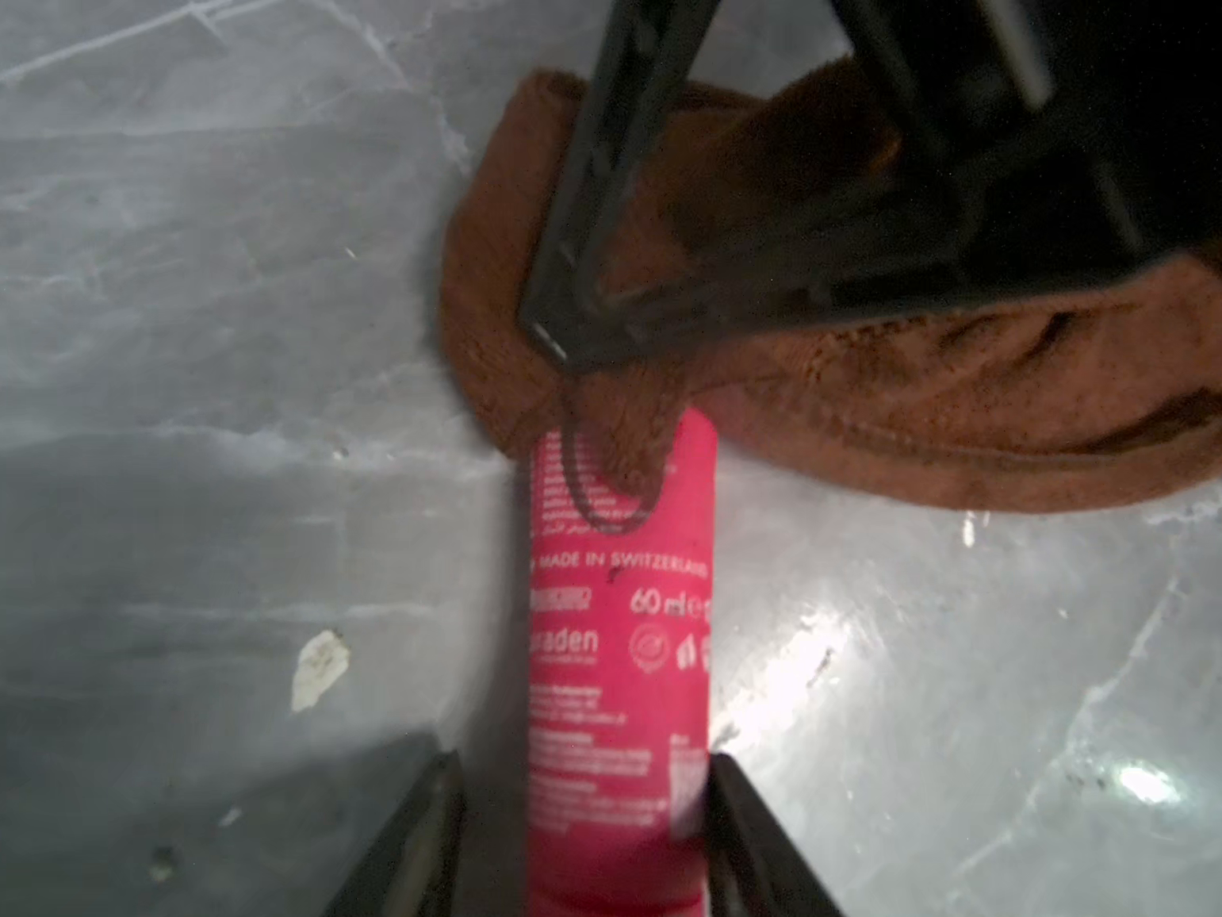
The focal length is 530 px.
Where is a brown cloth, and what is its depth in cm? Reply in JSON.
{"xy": [925, 413], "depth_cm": 11.7}
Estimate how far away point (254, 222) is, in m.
0.11
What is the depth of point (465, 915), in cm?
9.4
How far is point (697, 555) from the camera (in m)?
0.09
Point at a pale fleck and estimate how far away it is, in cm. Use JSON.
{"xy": [320, 667], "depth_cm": 9.7}
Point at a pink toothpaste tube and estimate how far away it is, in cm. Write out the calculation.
Pixel: (620, 643)
Opposite edges: (529, 679), (709, 681)
Apparent size = √((709 - 529)² + (681 - 679)²) = 180 px
Real size ≈ 3.1 cm
Depth = focal length · real size / apparent size = 530 · 3.1 / 180 = 9.1 cm
